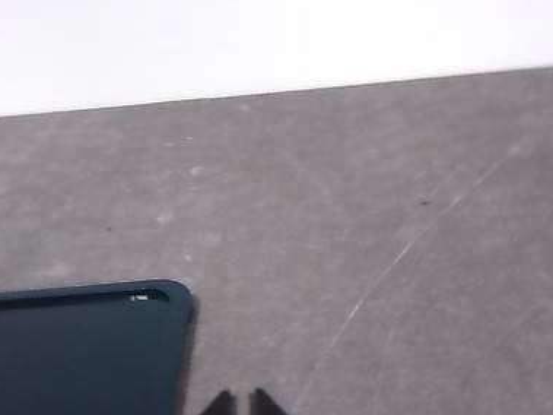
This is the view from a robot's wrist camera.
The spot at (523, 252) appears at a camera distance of 41.2 centimetres.
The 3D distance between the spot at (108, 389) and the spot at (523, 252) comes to 25.9 centimetres.
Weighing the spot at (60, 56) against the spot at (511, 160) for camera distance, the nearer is the spot at (511, 160).
